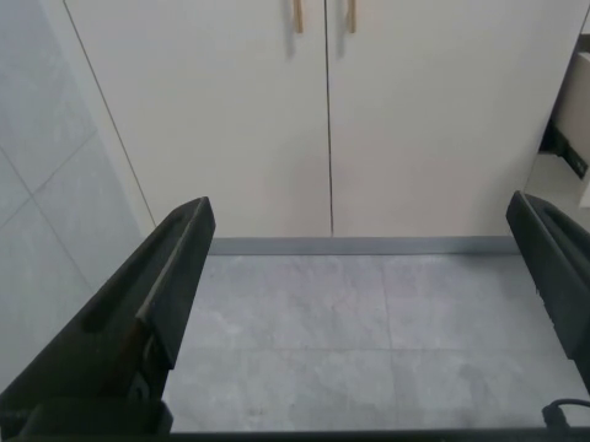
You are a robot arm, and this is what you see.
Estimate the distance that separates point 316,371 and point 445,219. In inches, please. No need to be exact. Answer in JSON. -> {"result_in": 17}
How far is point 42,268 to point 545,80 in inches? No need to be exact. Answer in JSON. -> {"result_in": 35}
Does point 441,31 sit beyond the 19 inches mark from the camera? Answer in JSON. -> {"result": true}
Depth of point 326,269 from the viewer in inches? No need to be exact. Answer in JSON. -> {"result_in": 40}
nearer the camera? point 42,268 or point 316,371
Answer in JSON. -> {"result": "point 42,268"}
